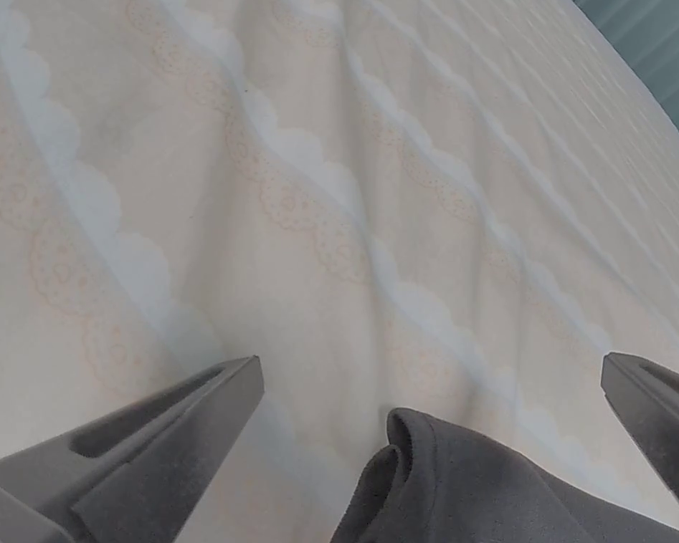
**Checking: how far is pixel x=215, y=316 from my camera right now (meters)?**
About 0.117 meters

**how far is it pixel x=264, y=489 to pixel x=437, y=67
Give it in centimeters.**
About 25.2 centimeters

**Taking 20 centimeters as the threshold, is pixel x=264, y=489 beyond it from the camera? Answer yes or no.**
No

